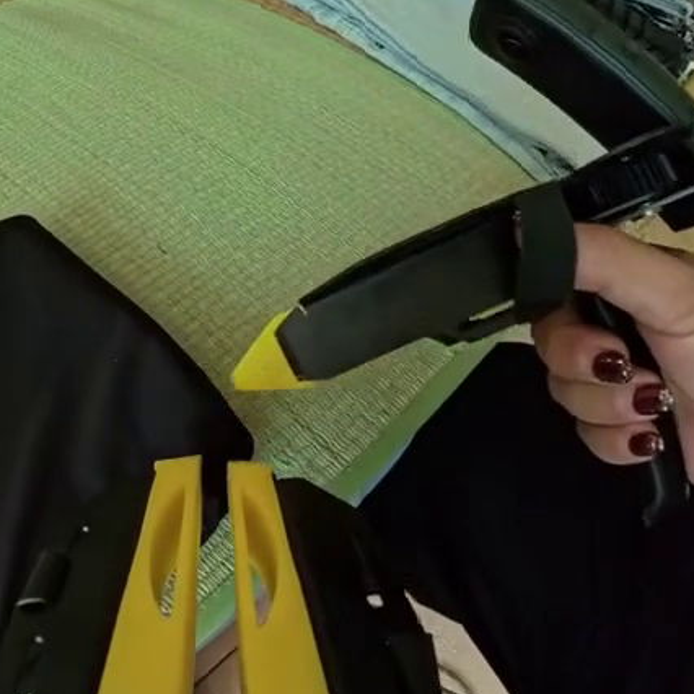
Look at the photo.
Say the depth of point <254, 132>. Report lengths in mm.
470 mm

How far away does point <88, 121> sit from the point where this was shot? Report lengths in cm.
42.5 cm

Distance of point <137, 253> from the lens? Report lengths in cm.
35.8 cm

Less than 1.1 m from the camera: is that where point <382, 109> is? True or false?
true

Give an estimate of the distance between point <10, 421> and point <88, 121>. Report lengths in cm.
35.6 cm

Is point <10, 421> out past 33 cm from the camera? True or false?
false

